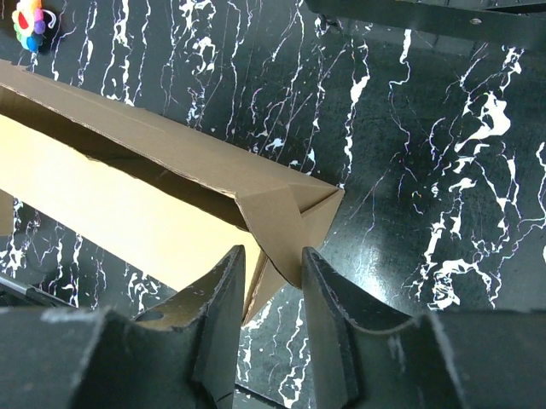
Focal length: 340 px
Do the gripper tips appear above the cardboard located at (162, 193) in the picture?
No.
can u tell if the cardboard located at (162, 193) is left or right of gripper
Left.
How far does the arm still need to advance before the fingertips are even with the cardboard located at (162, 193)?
4.7 centimetres.
